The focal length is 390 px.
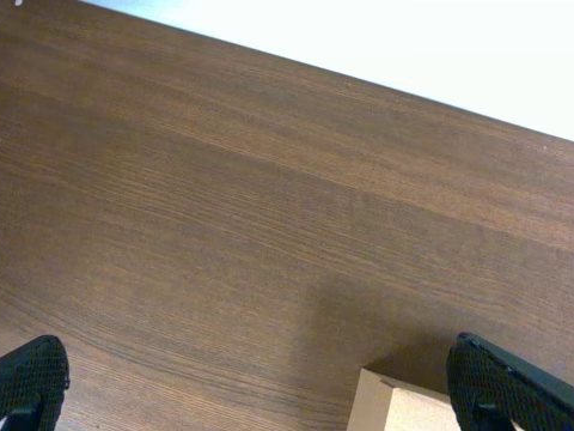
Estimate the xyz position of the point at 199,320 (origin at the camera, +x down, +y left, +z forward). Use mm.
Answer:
(118, 99, 430)

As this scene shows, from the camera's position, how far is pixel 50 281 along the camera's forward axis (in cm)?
42.3

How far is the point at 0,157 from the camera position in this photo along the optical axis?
0.452 metres

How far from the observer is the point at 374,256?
1.535ft

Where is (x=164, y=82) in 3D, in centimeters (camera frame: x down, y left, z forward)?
(-17.4, 16.0, 49.6)

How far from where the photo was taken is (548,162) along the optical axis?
519mm

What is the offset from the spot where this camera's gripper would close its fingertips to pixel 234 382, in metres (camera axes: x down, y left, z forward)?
(0.148, 0.050, 0.324)

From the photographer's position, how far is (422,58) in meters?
0.458

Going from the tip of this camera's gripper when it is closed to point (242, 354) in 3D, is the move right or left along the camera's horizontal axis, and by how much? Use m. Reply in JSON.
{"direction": "left", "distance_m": 0.043}

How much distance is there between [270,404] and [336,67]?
418 mm

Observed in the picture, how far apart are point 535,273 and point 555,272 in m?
0.026

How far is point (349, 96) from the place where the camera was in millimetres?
515

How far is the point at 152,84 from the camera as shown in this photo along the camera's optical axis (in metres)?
0.493

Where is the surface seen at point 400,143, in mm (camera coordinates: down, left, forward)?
(-92, -143, 506)

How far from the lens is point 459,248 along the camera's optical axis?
0.480 metres

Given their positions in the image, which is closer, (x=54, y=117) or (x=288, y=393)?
(x=288, y=393)

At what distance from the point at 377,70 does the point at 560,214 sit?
11.47 inches

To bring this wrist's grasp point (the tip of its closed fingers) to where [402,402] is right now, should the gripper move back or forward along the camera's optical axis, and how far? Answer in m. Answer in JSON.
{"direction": "forward", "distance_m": 0.239}

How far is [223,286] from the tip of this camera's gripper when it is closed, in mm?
356

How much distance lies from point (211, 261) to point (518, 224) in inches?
14.89

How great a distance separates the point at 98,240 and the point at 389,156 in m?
0.369

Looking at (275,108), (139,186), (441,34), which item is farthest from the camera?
(275,108)

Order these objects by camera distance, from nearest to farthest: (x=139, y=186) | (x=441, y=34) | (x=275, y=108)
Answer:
(x=441, y=34)
(x=139, y=186)
(x=275, y=108)

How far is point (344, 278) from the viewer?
1.503 feet

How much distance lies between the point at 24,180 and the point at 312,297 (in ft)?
1.224

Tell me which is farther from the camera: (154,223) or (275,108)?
(275,108)

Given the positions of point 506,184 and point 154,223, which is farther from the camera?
point 506,184
